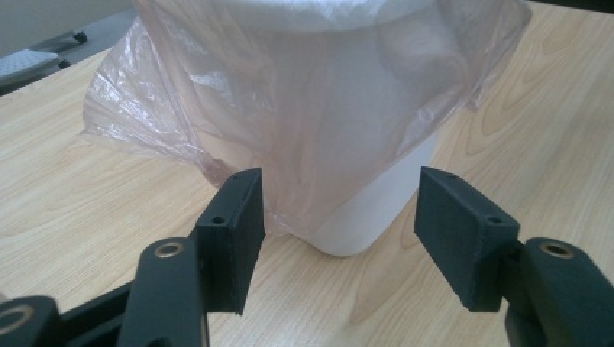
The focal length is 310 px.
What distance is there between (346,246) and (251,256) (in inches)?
4.27

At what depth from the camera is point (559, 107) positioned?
0.267 m

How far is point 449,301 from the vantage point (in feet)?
0.569

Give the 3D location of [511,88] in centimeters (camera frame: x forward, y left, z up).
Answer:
(28.9, -19.1, 7.8)

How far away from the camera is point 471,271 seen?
75 mm

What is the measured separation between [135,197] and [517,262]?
25.6cm

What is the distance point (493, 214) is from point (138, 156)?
28.4 centimetres

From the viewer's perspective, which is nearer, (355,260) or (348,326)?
(348,326)

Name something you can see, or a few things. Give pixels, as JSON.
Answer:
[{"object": "thin clear pinkish plastic bag", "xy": [304, 109]}]

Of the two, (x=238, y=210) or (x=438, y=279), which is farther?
(x=438, y=279)

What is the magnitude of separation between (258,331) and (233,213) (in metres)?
0.126

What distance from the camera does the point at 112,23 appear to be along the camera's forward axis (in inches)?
81.71

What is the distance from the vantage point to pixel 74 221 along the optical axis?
0.238 meters

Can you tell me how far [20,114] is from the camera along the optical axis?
0.345m

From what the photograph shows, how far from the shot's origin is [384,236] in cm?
20.4

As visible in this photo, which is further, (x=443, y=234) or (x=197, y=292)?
(x=443, y=234)

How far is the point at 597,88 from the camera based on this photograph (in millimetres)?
277

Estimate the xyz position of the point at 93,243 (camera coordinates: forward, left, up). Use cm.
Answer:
(22.3, 15.3, -5.1)
